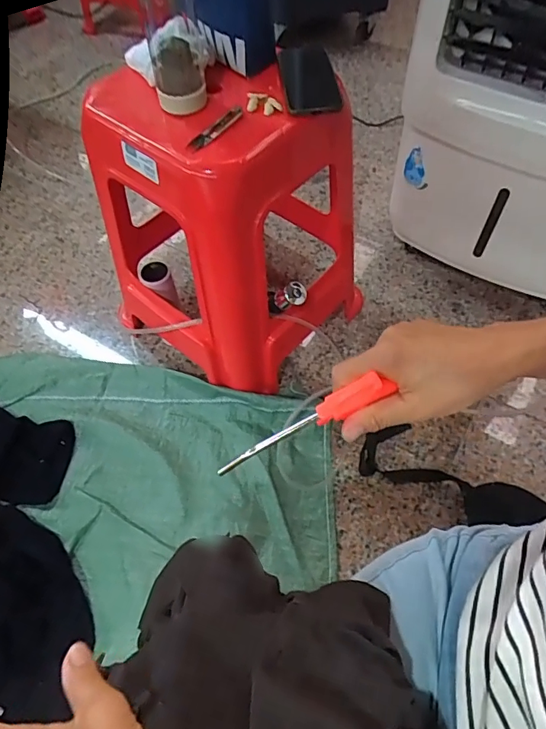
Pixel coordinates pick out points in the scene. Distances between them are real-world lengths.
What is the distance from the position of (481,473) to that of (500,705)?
1.986 ft

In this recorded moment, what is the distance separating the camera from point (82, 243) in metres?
1.21

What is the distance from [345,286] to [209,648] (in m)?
0.73

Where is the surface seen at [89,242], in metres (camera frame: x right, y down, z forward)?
(-0.469, -0.312, 1.210)

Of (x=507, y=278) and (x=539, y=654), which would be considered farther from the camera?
(x=507, y=278)

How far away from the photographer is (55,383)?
3.281ft

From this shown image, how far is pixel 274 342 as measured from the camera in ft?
2.86

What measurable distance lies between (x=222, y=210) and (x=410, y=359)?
0.40 meters

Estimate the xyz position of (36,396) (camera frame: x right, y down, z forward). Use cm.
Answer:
(-48.8, 6.5, 98.0)

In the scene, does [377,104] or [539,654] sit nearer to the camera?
[539,654]

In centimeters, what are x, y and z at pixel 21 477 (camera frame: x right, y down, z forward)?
(-45.5, 20.4, 85.9)

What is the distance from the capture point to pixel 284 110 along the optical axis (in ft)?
2.10

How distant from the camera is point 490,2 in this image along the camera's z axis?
0.69 m

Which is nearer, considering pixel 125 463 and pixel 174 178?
pixel 174 178

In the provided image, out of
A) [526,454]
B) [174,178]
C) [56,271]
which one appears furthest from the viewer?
[56,271]

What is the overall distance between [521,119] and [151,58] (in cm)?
56.7

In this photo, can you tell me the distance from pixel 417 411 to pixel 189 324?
564mm

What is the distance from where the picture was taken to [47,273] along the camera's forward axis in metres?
1.16

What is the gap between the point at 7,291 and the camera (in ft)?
3.72

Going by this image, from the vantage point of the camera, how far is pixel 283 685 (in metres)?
0.33

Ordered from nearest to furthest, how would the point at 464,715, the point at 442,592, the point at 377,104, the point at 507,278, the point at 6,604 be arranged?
the point at 464,715 → the point at 442,592 → the point at 6,604 → the point at 507,278 → the point at 377,104

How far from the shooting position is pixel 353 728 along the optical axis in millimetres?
317

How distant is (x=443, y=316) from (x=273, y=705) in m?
0.92
